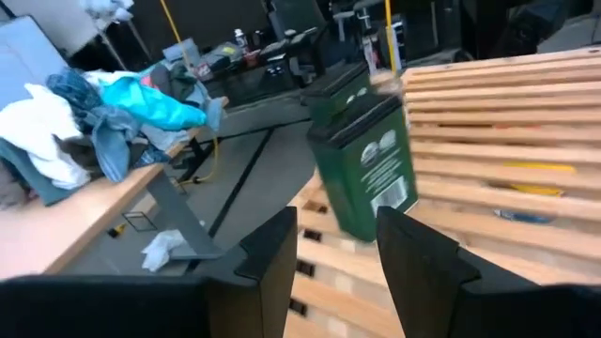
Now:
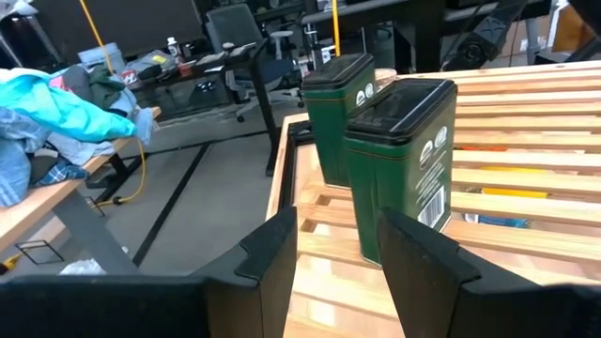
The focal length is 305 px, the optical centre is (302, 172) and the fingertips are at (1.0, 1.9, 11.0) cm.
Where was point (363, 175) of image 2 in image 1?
[327, 169]
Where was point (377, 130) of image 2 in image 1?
[324, 138]
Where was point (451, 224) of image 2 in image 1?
[420, 209]
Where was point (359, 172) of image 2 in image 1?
[324, 167]
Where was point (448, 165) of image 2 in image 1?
[406, 160]
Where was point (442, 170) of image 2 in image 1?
[398, 164]
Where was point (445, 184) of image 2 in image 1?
[404, 175]
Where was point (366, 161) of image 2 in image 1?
[324, 160]
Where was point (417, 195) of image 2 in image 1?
[366, 185]
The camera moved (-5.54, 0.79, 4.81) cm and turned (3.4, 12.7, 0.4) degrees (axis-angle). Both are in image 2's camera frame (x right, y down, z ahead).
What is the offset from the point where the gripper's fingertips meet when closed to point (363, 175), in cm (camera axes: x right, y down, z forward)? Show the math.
Match in image 1: (327, 169)
Lens distortion: small
Corrected for the turn = (327, 169) rotated by (-3.4, -12.7, -0.4) degrees = (259, 187)
Parallax in x = 259 - 363 = -104 px
Pixels from centre = 259 - 302 = -43 px
Depth = (focal length * move right - pixels from centre * move ahead) / parallax = (305 * (-5.54) - (-43) * 4.81) / (-104) = (-1689.7 - (-206.83)) / (-104) = -1482.87 / (-104) = 14.3 cm
Right of the camera = (x - centre x) * depth / focal length = (363 - 302) * 14.3 / 305 = 2.9 cm
Down from the camera = (y - centre y) * depth / focal length = (175 - 172) * 14.3 / 305 = 0.1 cm
From the fingertips = (right, down, depth) - fingertips = (2.9, 0.1, 14.3) - (1.0, 1.9, 11.0) = (1.9, -1.8, 3.3) cm
Between the fingers? no
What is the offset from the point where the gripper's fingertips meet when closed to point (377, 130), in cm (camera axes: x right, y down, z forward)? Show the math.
Match in image 1: (324, 138)
Lens distortion: small
Corrected for the turn = (324, 138) rotated by (-3.4, -12.7, -0.4) degrees = (256, 156)
Parallax in x = 256 - 377 = -121 px
Pixels from centre = 256 - 302 = -46 px
Depth = (focal length * move right - pixels from centre * move ahead) / parallax = (305 * (-5.54) - (-46) * 4.81) / (-121) = (-1689.7 - (-221.26)) / (-121) = -1468.44 / (-121) = 12.1 cm
Right of the camera = (x - centre x) * depth / focal length = (377 - 302) * 12.1 / 305 = 3.0 cm
Down from the camera = (y - centre y) * depth / focal length = (130 - 172) * 12.1 / 305 = -1.7 cm
From the fingertips = (right, down, depth) - fingertips = (3.0, -1.7, 12.1) - (1.0, 1.9, 11.0) = (2.0, -3.6, 1.1) cm
Between the fingers? no
